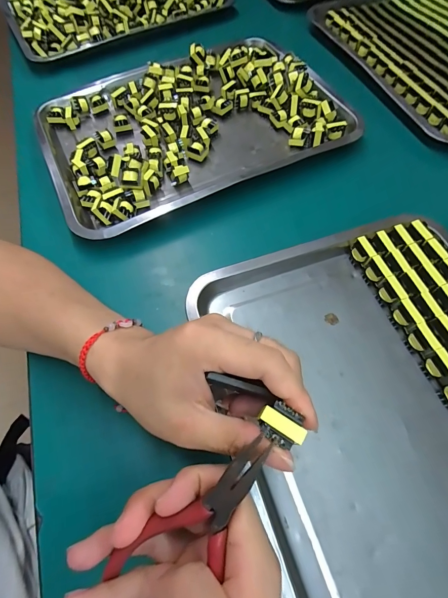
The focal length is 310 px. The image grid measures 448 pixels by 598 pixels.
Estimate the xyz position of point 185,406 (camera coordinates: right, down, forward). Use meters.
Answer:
(-0.022, 0.060, 0.175)

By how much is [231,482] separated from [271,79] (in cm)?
46.4

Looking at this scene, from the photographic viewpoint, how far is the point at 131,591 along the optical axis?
0.546ft

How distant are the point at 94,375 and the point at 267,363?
0.122 m

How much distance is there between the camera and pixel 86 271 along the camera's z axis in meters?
0.337

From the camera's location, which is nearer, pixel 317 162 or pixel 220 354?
pixel 220 354

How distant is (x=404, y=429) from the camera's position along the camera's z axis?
0.263 m

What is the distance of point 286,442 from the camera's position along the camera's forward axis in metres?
0.166

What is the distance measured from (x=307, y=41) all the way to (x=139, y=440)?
26.75 inches

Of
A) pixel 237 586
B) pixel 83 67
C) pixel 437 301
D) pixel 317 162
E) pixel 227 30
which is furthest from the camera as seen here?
pixel 227 30

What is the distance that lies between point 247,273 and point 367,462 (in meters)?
0.187

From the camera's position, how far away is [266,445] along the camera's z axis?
6.45 inches

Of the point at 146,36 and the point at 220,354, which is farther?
the point at 146,36

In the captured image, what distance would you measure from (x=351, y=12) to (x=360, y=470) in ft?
2.165

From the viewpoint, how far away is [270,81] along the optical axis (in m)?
0.413

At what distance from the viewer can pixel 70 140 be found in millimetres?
419

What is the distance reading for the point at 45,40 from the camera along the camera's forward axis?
1.599 ft

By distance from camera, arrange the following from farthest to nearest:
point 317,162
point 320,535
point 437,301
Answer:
point 317,162 → point 437,301 → point 320,535

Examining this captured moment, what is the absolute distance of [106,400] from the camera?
265 mm

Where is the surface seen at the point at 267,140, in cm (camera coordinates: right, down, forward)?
(5.8, -21.5, 41.9)

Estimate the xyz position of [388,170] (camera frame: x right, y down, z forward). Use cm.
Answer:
(23.5, -18.6, 45.3)

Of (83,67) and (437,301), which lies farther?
(83,67)

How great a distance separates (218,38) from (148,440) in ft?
2.286
